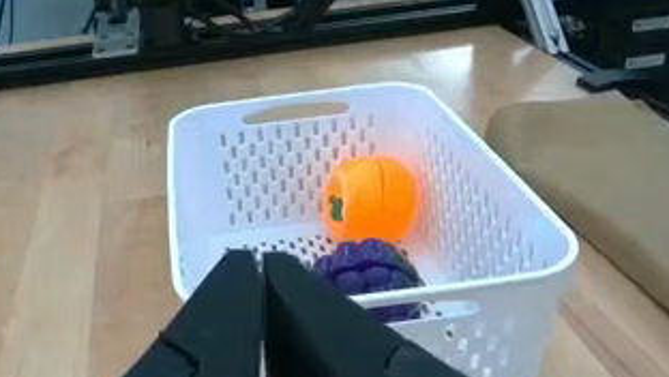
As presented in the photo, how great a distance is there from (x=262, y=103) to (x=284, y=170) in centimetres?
4.3

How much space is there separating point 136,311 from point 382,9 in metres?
0.54

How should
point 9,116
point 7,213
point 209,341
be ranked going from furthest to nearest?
1. point 9,116
2. point 7,213
3. point 209,341

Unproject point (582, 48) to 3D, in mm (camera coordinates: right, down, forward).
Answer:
(271, -159, 839)

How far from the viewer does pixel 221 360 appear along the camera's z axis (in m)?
0.07

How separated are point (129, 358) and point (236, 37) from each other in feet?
1.55

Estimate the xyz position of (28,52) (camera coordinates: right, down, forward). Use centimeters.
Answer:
(-34.7, -15.6, 74.0)

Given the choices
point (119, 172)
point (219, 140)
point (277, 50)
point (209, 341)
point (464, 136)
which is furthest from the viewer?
point (277, 50)

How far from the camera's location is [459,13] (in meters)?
0.79

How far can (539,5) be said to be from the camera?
0.73 metres

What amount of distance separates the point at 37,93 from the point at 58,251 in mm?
312

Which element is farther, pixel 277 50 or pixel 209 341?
pixel 277 50

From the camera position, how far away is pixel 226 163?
0.41 m

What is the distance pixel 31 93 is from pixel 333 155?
0.40 m

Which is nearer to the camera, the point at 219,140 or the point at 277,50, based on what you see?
the point at 219,140

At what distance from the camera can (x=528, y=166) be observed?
0.47 metres

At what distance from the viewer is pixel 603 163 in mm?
471

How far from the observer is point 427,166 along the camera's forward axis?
40.2cm

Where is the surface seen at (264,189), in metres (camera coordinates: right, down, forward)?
(-0.043, 0.001, 0.423)

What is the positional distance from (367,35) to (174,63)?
21.1cm

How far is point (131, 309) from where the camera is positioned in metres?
0.37

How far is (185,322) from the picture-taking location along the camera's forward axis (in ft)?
0.26

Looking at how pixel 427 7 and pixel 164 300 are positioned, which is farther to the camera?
pixel 427 7
